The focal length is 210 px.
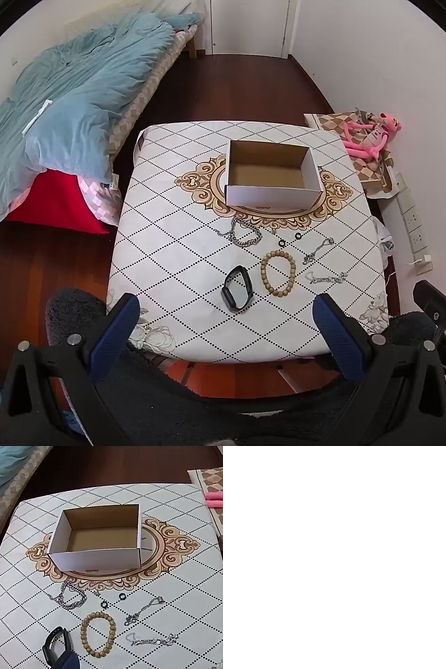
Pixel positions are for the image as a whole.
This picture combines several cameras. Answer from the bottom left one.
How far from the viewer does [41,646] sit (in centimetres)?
37.3

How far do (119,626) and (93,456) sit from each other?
5.210 feet

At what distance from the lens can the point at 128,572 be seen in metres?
0.426

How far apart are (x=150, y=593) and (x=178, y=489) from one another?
323 millimetres

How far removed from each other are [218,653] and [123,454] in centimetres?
161.6

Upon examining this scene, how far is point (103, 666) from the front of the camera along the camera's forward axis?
332 mm

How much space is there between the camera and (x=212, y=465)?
4.459 feet

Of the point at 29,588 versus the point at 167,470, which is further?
the point at 167,470

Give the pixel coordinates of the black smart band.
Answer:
[54,644]

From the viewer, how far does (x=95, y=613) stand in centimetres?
38.3

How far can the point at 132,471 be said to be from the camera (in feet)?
4.587

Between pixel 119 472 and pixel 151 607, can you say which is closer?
pixel 151 607

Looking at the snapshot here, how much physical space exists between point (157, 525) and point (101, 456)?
1361 millimetres

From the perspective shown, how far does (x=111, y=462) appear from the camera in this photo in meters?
1.512

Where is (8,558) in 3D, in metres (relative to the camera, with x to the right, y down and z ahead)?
(-0.278, -0.007, 0.516)

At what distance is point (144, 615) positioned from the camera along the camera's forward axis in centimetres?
37.0

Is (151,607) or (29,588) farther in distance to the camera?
(29,588)

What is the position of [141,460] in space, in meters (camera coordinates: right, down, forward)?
(0.186, -0.747, 1.475)
